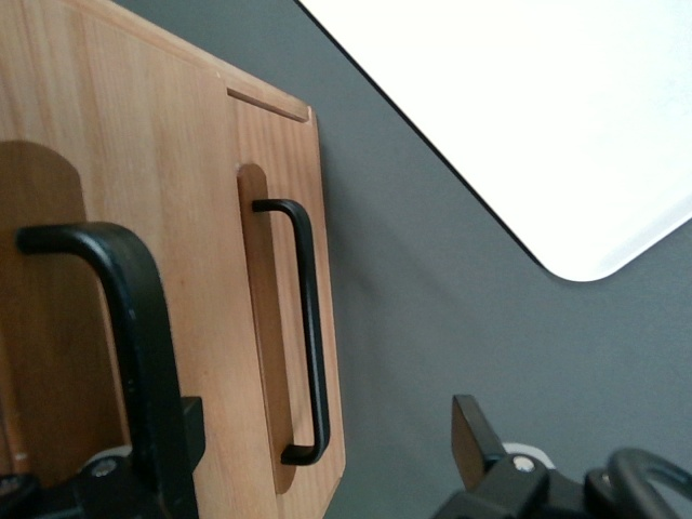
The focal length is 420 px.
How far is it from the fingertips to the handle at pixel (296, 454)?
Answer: Roughly 5 inches
